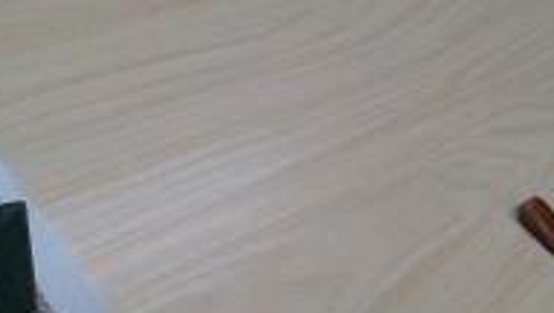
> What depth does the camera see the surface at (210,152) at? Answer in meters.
0.264 meters
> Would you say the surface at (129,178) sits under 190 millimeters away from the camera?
no
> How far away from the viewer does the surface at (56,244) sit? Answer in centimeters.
21.3 centimeters
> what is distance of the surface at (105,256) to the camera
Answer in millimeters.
216 millimeters
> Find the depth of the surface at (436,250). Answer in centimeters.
26.2 centimeters
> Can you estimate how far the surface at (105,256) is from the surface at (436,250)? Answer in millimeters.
134 millimeters
